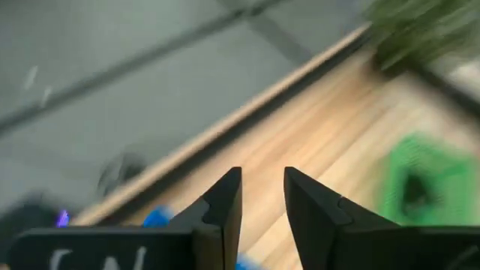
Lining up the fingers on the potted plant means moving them 268mm right and 84mm up.
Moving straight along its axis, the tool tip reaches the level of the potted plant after 307mm.
